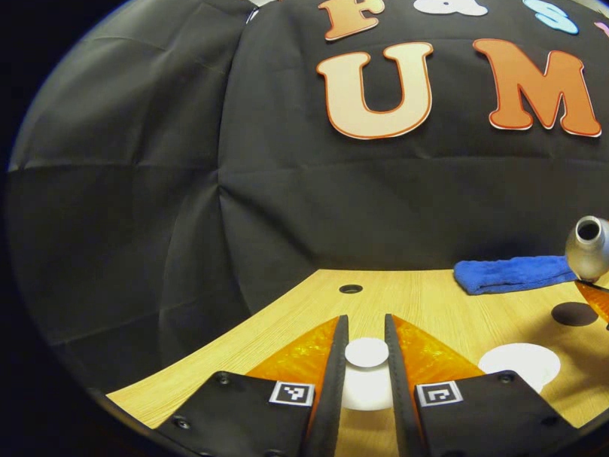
How much farther the table at [436, 296] is than the teacup lid at [366, 354] from the camera: 0.33 m.
How much farther pixel [219, 143] is than pixel [510, 236] from the camera: 0.21 m.
How much farther pixel [345, 140] is than the blue towel at [507, 273] from the camera: 0.19 m.
How much farther pixel [318, 42] is than pixel [534, 141] from the camera: 0.18 m.
How much farther pixel [363, 44] is than pixel [466, 373] from the camera: 0.39 m.
